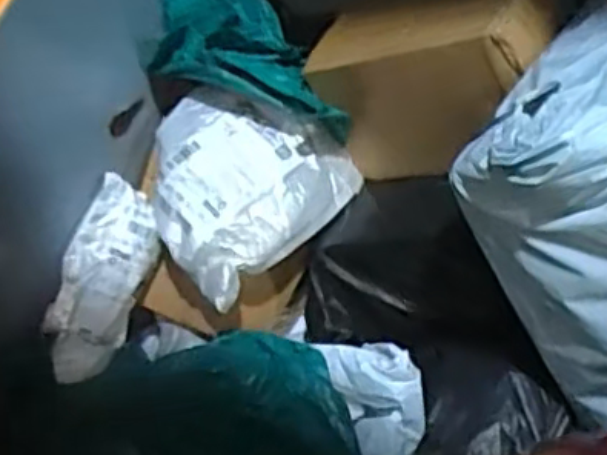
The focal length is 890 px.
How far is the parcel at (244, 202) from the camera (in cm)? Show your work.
Opposite edges: (169, 256), (319, 126)
Physical size ≈ 15.9 cm
Apparent size = √((319 - 169)² + (256 - 126)²) = 198 px
Depth = focal length · physical size / apparent size = 890 · 15.9 / 198 = 71.5 cm
